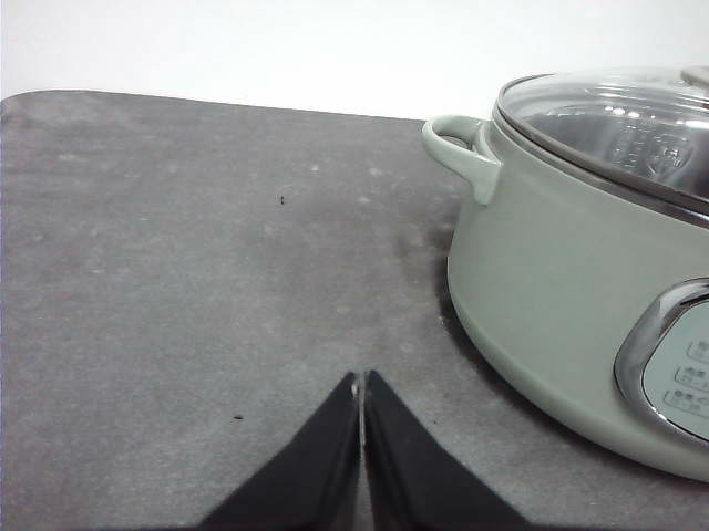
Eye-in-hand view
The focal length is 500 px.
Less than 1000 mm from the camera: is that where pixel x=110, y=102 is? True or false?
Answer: True.
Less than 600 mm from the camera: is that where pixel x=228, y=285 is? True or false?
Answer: True.
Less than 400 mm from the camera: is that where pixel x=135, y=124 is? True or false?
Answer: False.
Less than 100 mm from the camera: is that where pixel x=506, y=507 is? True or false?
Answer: True.
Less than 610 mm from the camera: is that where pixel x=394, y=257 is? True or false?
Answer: True.
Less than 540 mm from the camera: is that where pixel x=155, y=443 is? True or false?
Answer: True.
